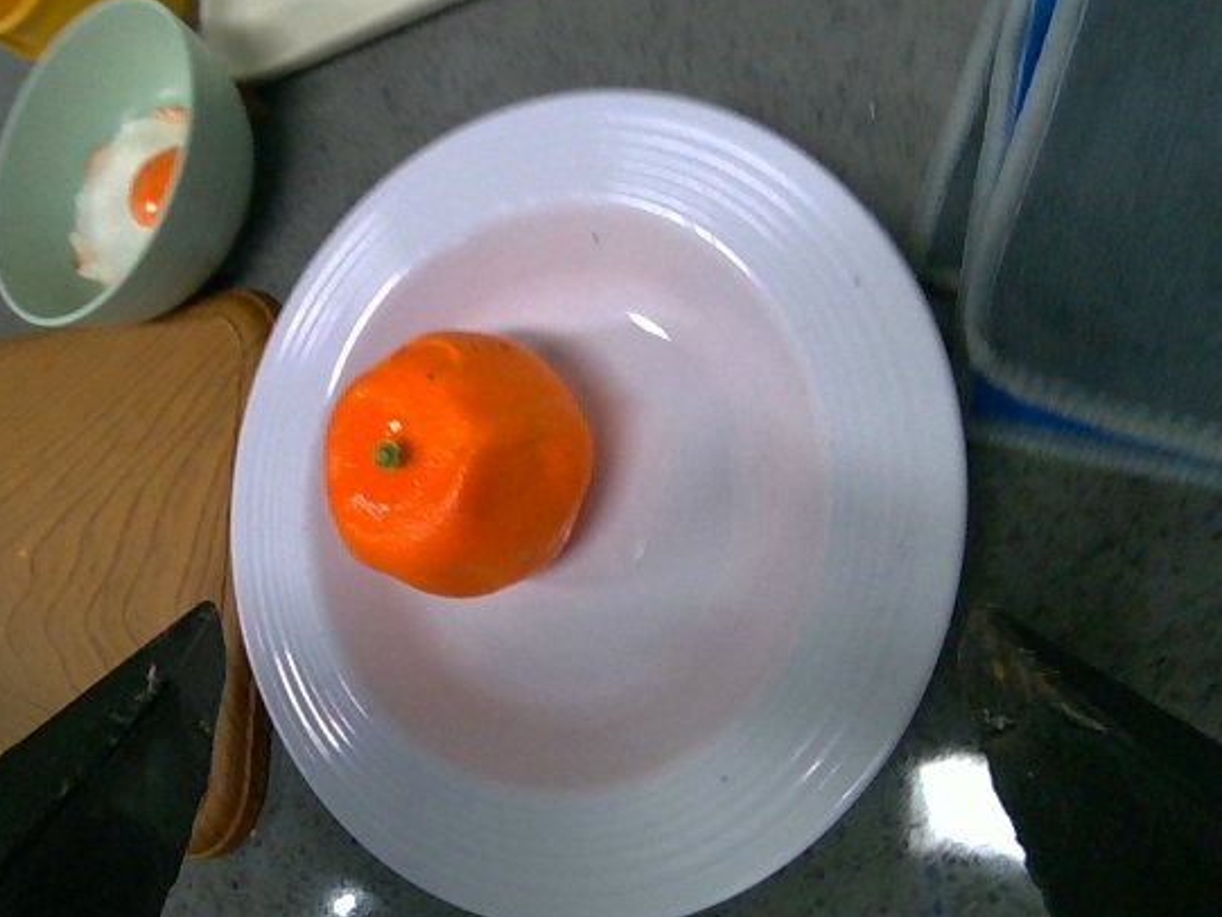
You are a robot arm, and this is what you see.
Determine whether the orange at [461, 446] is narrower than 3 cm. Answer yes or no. No.
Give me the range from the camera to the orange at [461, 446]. Approx. 21.8 cm.
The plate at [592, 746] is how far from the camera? Approx. 23.6 cm.
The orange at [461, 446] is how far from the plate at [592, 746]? Approx. 8.8 cm.
